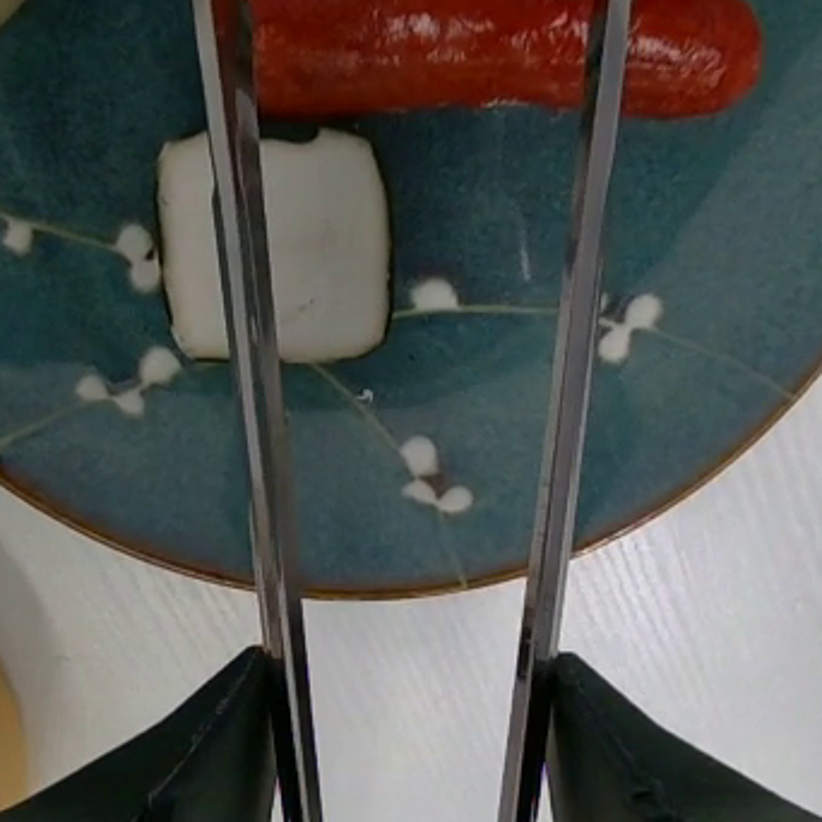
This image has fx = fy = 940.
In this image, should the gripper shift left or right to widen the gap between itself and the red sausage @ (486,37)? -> left
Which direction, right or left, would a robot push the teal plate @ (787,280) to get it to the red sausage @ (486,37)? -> left
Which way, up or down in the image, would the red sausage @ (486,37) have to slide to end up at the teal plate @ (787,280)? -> down
